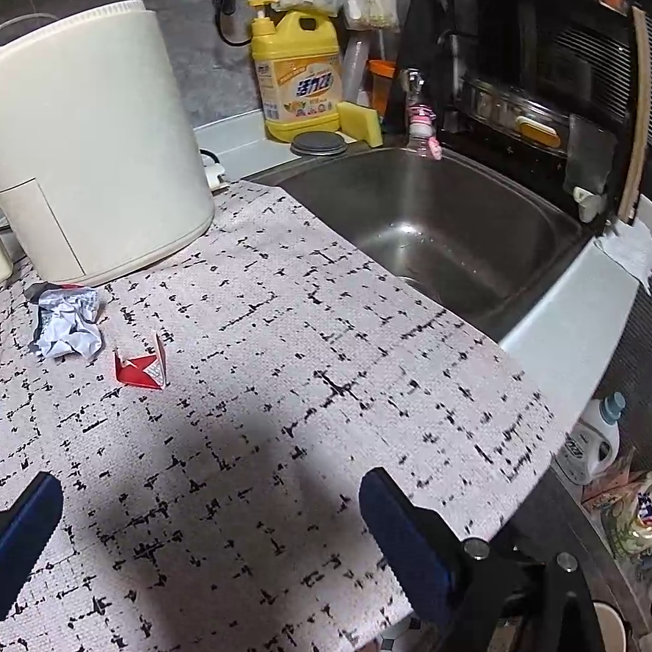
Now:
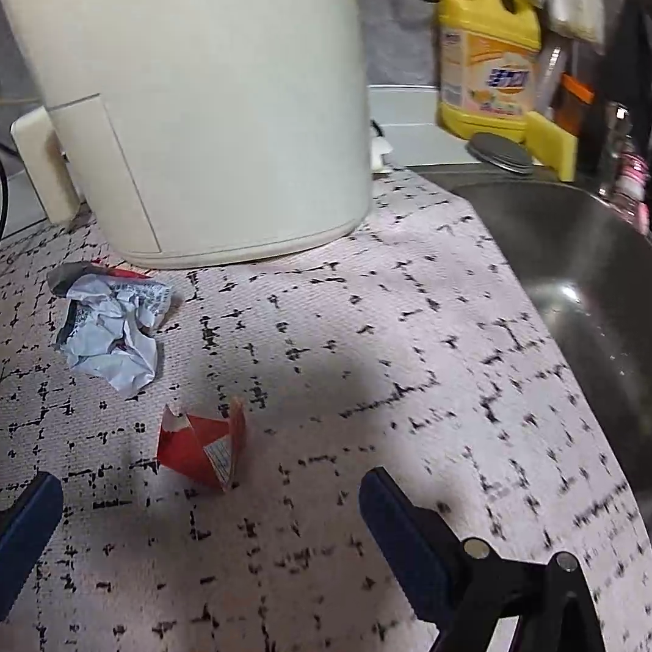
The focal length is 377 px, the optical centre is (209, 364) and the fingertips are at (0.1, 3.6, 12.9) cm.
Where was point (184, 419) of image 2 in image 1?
[127, 362]
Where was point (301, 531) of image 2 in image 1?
[215, 393]
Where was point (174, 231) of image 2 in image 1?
[92, 257]
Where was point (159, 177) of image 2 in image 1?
[77, 224]
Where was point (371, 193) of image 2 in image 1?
[214, 203]
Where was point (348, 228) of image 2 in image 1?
[203, 229]
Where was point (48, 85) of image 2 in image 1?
out of view
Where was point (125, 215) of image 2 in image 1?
[57, 255]
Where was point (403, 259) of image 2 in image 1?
[242, 237]
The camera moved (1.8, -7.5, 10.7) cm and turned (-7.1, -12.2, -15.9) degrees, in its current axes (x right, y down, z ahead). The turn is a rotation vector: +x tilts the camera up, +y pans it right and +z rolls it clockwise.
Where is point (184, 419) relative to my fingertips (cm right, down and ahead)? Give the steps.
In image 1: (127, 362)
Lens distortion: small
With the camera's turn undone = (127, 362) rotated by (7.1, 12.2, 15.9) degrees = (217, 305)
Shift in y = 305 - 419 = -114 px
Pixels from centre = 305 - 364 = -59 px
Depth = (focal length * move down - pixels from centre * move ahead) / shift = (377 * (-7.5) - (-59) * 10.7) / (-114) = (-2827.5 - (-631.3)) / (-114) = -2196.2 / (-114) = 19.3 cm
Right of the camera = (x - centre x) * depth / focal length = (184 - 209) * 19.3 / 377 = -1.3 cm
Down from the camera = (y - centre y) * depth / focal length = (419 - 364) * 19.3 / 377 = 2.8 cm
From the fingertips = (right, down, depth) - fingertips = (-1.3, 2.8, 19.3) - (0.1, 3.6, 12.9) = (-1.4, -0.8, 6.4) cm
Between the fingers? no
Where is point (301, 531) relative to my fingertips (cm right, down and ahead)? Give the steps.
In image 1: (215, 393)
Lens distortion: too large to triangulate
Depth: about 14.6 cm
Right of the camera: about 3.9 cm
Down from the camera: about 7.1 cm
From the fingertips = (right, down, depth) - fingertips = (3.9, 7.1, 14.6) - (0.1, 3.6, 12.9) = (3.8, 3.5, 1.7) cm
Between the fingers? no
